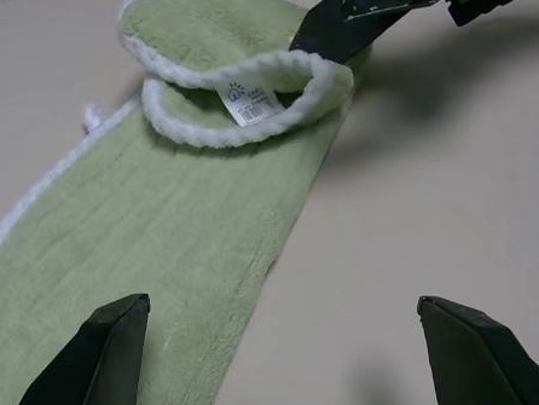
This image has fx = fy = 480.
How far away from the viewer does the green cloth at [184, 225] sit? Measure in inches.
8.4in

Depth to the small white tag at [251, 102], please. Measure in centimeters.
24.3cm

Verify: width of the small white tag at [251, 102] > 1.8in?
no

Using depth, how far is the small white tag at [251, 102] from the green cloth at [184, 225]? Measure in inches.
3.1in

